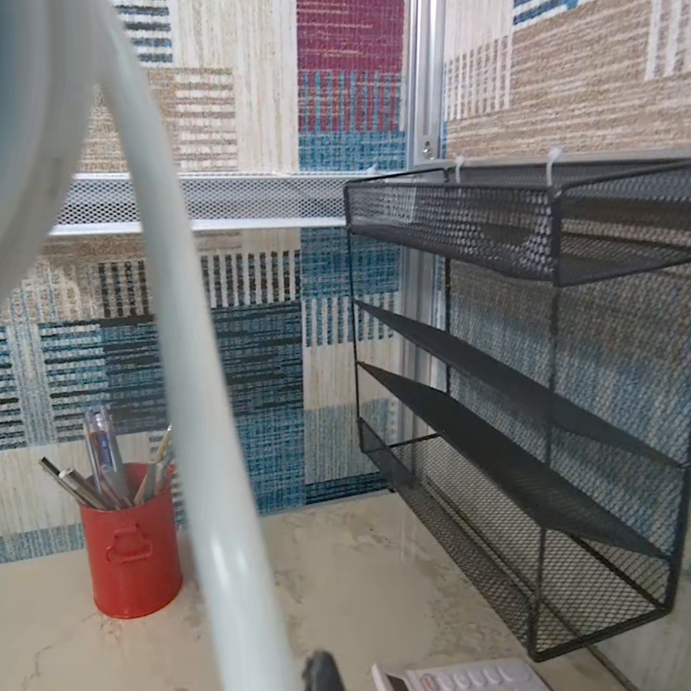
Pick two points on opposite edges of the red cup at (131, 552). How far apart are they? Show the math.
Actual size ~ 8.4 cm
Endpoints: (88, 559), (177, 546)
Apparent size = sqrt((177 - 88)**2 + (559 - 546)**2) = 90 px
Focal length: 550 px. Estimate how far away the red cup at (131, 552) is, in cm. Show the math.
Distance from the camera = focal length * actual size / apparent size = 550 * 8.4 / 90 = 51.3 cm
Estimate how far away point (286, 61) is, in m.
0.628
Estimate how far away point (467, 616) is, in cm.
53.6
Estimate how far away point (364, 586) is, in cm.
58.0
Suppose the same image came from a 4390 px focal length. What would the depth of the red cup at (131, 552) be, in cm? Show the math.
Distance from the camera = focal length * actual size / apparent size = 4390 * 8.4 / 90 = 409.7 cm
